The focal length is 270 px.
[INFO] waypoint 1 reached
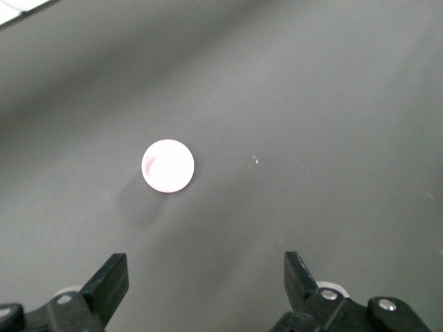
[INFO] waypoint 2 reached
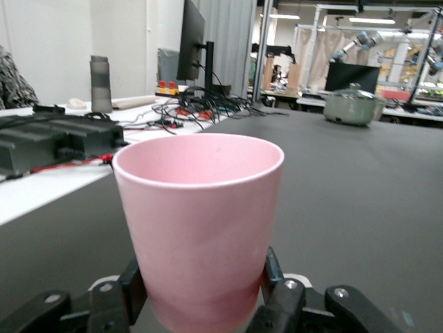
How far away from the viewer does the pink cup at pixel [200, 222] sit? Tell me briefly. Roughly 8.9 cm.
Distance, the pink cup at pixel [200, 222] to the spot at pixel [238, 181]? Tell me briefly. The distance is about 1.8 cm.
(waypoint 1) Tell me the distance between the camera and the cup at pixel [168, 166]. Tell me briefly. Estimated at 42.7 cm.
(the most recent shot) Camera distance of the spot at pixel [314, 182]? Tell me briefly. I'd say 53.1 cm.
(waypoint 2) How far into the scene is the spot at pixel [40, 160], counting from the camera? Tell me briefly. 47.6 cm, roughly.
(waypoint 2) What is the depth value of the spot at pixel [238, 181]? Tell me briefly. I'd estimate 8.6 cm.
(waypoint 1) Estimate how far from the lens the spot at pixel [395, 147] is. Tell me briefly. Depth: 69.7 cm.
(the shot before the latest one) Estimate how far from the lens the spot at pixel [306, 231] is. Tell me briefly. Somewhere near 56.2 cm.
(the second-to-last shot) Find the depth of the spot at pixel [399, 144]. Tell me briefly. Roughly 70.4 cm.
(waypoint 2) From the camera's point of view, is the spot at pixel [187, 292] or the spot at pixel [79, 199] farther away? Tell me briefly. I think the spot at pixel [79, 199].
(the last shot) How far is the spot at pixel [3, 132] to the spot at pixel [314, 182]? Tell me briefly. Somewhere around 58.4 cm.
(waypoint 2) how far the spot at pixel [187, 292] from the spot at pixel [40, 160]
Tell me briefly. About 49.1 cm, straight-line.
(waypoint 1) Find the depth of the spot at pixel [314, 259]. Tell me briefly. The camera is 56.1 cm from the spot at pixel [314, 259].
